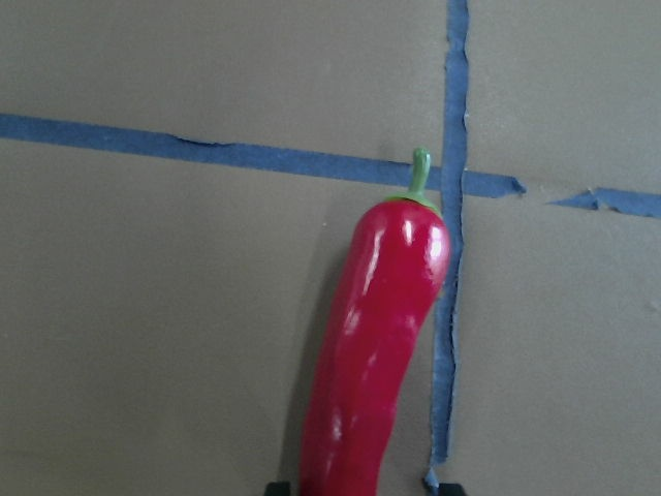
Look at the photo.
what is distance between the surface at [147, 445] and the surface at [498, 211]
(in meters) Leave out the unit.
0.156
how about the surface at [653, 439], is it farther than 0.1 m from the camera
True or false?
true
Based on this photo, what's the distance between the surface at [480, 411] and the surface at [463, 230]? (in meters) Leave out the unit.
0.068
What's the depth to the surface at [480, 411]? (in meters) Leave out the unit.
0.174
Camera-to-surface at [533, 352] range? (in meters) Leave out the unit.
0.180
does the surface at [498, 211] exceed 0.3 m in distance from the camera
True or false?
false
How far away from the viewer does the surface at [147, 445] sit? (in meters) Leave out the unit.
0.164
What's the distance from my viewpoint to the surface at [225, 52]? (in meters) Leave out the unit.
0.197
